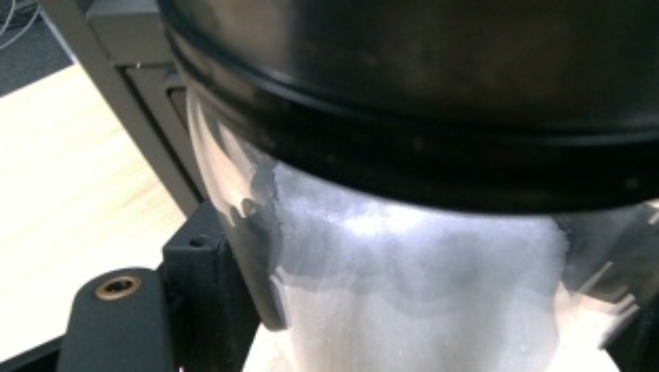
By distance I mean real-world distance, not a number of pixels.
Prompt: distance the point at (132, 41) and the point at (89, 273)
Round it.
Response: 16 cm.

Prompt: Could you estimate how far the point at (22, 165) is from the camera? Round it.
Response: 33 cm.

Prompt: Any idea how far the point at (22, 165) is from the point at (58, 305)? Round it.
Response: 12 cm.

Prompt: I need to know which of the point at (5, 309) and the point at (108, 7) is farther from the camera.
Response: The point at (5, 309).

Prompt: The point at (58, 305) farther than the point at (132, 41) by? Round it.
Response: 10 cm.

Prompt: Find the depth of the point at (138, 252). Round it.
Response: 27 cm.

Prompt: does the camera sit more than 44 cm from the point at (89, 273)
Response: No.

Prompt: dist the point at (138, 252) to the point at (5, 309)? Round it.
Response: 7 cm.

